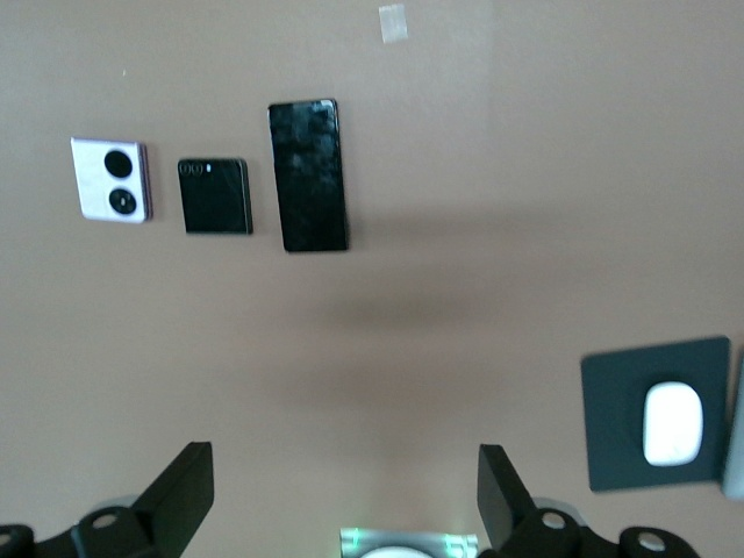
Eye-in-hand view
Do you know how far the fingertips are from the slab located at (308, 174), in cm? Round it. Say it as you would aloud.
Thirty-six centimetres
does the gripper need to shift left to line up with the black flip phone located at (214, 195)
(yes/no)
Yes
With 10 centimetres more along my pointing direction, would I still be short of the black flip phone located at (214, 195)? (yes/no)
Yes
Check the wrist cam and decide if the hand goes up or down to aim at the black flip phone located at (214, 195).
Up
